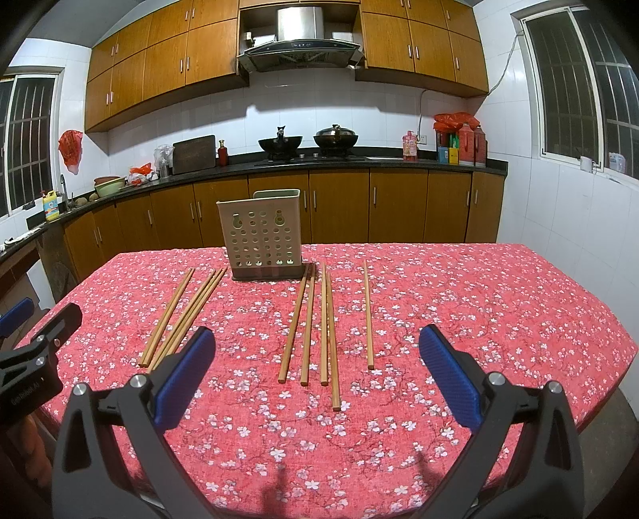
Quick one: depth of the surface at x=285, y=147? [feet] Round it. 5
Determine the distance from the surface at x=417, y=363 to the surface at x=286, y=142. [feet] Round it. 5
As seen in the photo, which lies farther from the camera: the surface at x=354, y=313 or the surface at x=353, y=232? surface at x=353, y=232
